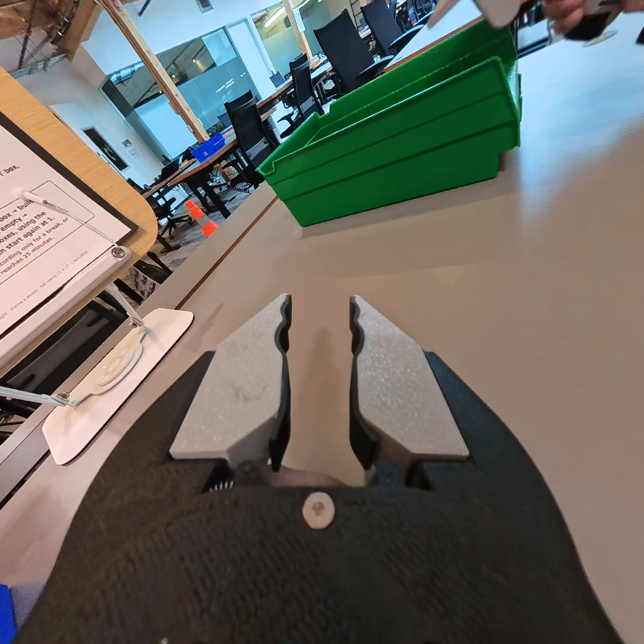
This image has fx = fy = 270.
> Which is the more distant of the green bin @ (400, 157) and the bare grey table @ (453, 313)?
green bin
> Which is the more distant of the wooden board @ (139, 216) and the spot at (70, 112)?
spot at (70, 112)
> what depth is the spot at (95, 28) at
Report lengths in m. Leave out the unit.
4.818
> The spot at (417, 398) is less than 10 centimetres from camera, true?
yes
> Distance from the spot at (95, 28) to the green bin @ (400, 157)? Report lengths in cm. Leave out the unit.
794.2
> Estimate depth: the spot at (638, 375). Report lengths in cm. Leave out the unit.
12.9
